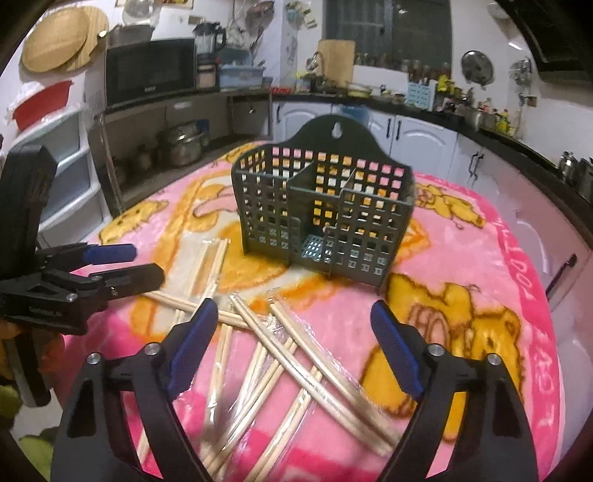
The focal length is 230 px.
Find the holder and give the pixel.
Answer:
(322, 208)

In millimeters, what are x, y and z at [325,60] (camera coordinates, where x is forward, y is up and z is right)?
(1426, 1526, 259)

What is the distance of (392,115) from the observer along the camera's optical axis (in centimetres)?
111.6

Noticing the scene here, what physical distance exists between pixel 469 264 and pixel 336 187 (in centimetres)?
23.2

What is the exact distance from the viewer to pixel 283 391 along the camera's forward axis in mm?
149

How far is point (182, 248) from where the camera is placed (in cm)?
28.4

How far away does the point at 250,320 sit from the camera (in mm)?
188

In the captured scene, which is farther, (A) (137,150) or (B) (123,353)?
(A) (137,150)

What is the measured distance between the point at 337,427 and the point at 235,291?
0.539 feet

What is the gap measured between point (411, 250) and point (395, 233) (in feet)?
0.407

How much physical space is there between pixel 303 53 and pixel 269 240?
208.3 centimetres

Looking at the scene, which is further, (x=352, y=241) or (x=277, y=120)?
(x=277, y=120)

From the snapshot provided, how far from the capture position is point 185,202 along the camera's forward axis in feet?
1.288

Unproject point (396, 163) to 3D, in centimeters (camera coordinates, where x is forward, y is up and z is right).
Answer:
(21.5, 8.5, 10.8)

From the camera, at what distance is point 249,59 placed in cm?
118.5

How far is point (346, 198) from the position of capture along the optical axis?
7.58 inches

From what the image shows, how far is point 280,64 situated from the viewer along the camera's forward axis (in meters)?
1.413

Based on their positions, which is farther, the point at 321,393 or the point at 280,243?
the point at 280,243
